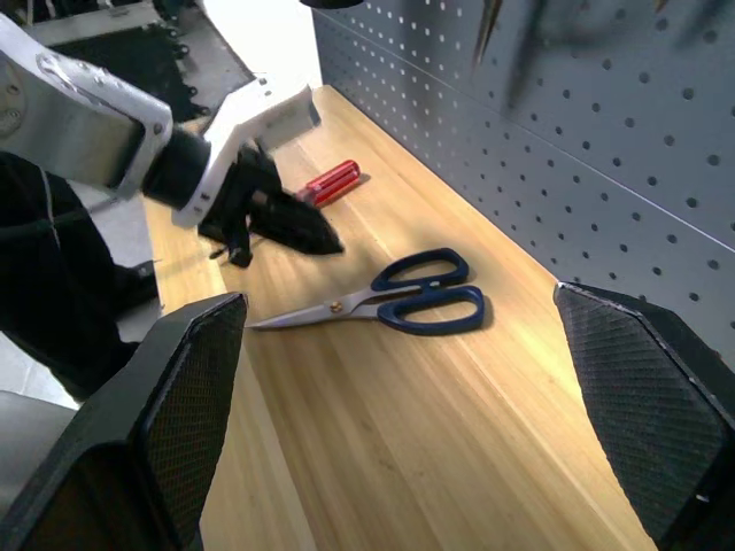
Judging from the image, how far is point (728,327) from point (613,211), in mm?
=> 94 mm
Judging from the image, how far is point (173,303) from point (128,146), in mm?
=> 168 mm
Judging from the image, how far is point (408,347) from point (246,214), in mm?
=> 148 mm
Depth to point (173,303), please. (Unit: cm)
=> 38.7 cm
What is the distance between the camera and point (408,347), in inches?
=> 13.0 in
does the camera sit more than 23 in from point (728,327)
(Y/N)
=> N
